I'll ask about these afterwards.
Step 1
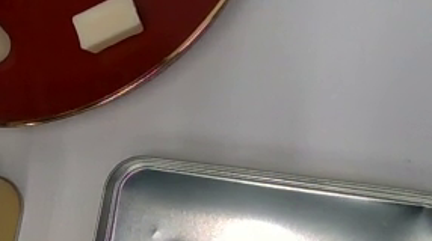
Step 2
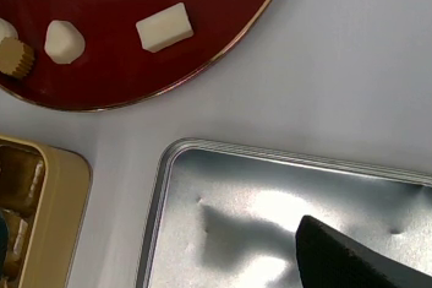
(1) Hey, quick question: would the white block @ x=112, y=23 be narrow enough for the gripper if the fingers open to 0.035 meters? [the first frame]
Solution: yes
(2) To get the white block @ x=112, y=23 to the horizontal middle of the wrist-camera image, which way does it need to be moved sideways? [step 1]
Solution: right
